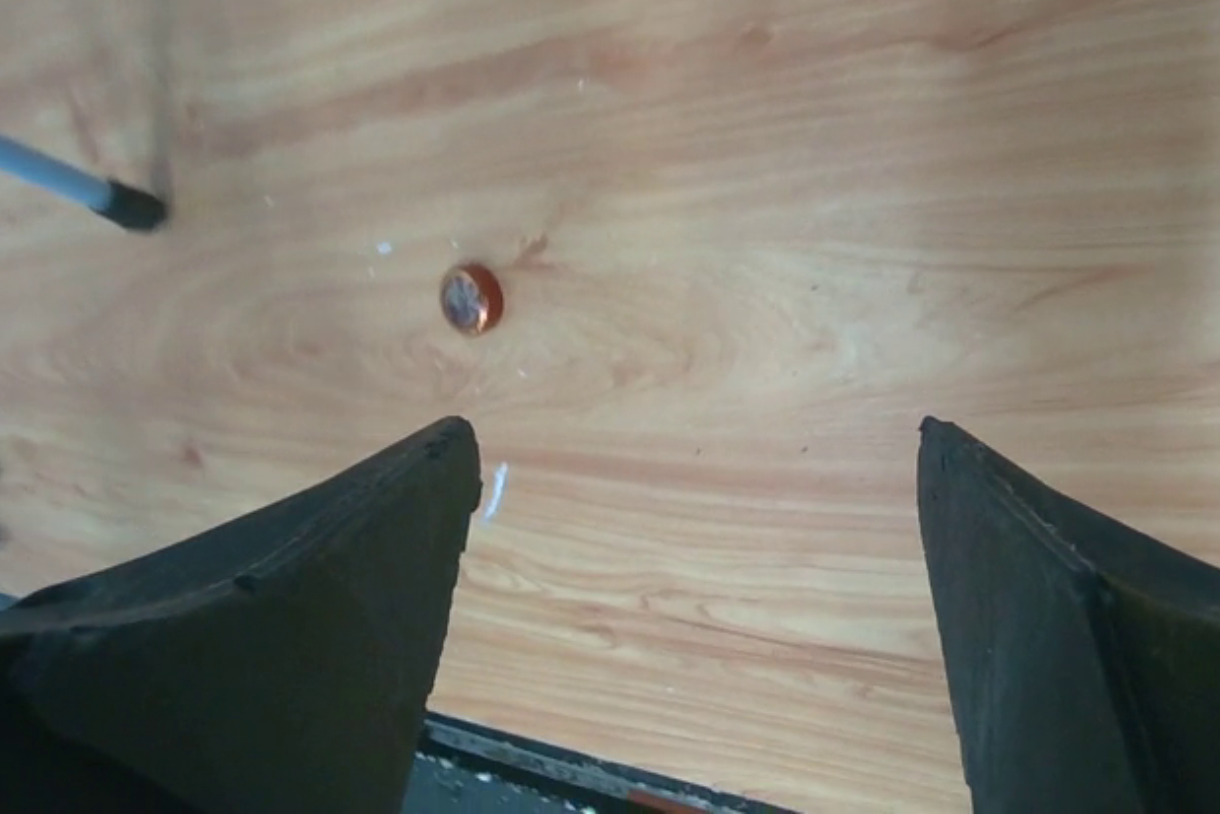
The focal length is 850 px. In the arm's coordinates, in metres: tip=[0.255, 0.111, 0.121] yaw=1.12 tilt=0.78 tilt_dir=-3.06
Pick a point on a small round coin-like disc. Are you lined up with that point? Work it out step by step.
Small round coin-like disc: pixel (470, 296)
Spot straight below the gripper: (875, 322)
Gap right in the image ≈ -0.151 m
Gap up in the image ≈ -0.003 m
Image right, in the arm's axes = (cos(yaw), sin(yaw)) = (cos(1.12), sin(1.12)) = (0.436, 0.900)
Image up, in the arm's axes = (-sin(yaw), cos(yaw)) = (-0.900, 0.436)
Move = gap right × image right + gap up × image up = -0.151 × (0.436, 0.900) + (-0.003) × (-0.900, 0.436) = (-0.063, -0.137) m
New position = tip + move = (0.255, 0.111) + (-0.063, -0.137) = (0.192, -0.026) m
Length of the move = √((-0.063)² + (-0.137)²) = 0.151 m
Lined up (within 0.02 m)? 0.151 ≥ 0.02, so no
